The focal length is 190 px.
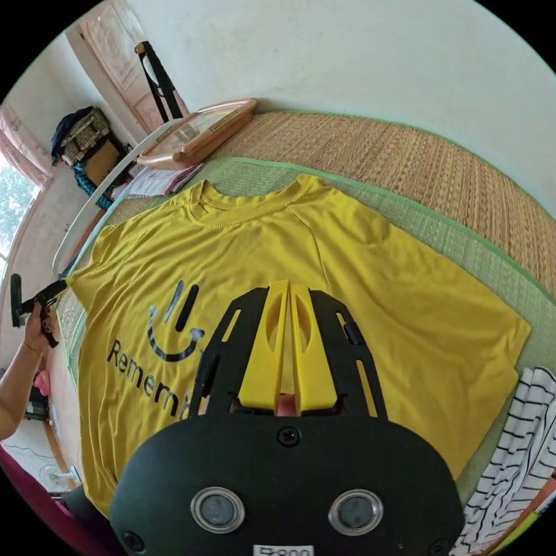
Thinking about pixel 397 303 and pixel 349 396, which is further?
pixel 397 303

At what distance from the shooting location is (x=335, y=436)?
4.1 centimetres

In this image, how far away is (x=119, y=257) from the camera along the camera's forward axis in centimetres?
37.3

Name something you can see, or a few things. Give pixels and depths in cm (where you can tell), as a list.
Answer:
- woven mat (437, 161): 24.6 cm
- striped cloth (527, 447)
- yellow shirt (341, 277): 20.7 cm
- framed board (194, 135)

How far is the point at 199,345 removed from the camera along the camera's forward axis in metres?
0.231

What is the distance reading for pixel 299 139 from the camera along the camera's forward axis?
1.195 ft

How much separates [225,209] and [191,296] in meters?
0.160

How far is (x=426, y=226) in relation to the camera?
21.2 cm

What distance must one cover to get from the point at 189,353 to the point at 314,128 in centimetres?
51.9

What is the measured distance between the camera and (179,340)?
0.798 ft

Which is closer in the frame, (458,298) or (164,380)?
(458,298)

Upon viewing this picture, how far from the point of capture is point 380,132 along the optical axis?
12.28 inches

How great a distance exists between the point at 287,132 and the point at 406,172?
0.294 meters

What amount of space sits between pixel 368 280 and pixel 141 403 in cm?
37.7

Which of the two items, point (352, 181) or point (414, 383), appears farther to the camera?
point (352, 181)

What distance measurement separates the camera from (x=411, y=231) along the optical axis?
0.216 metres

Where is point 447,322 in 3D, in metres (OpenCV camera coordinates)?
(0.190, 0.047, 0.156)

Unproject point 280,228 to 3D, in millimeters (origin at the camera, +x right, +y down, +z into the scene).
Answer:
(3, -68, 258)
